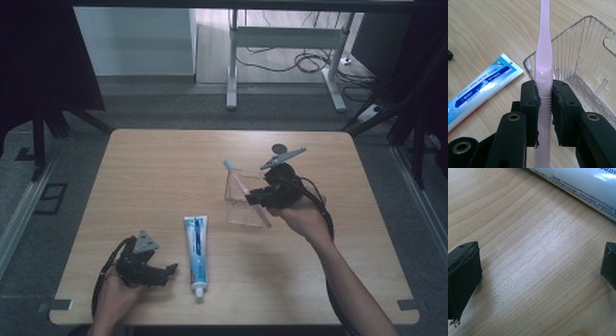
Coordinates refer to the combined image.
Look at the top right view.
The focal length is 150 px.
**Question:** What's the distance from my viewpoint to the pink toothbrush located at [544, 59]? (in cm)
**Answer:** About 8.8 cm from the camera.

**Question:** Which is closer: the surface at [536, 40], the surface at [607, 92]?
**Answer:** The surface at [607, 92] is nearer the lens.

**Question:** Need depth of the surface at [477, 50] from the camera. (in cm)
**Answer:** Looks like 31.8 cm.

**Question:** I'd like the distance from the camera to the surface at [491, 29]. (in cm)
**Answer:** The depth is 33.9 cm.

**Question:** How far from the pink toothbrush located at [544, 59] is the surface at [477, 50]? (in cm)
**Answer:** Approximately 26.6 cm.

**Question:** Which is at a greater distance from the camera, the surface at [507, 51] or the surface at [495, 17]?
**Answer:** The surface at [495, 17].

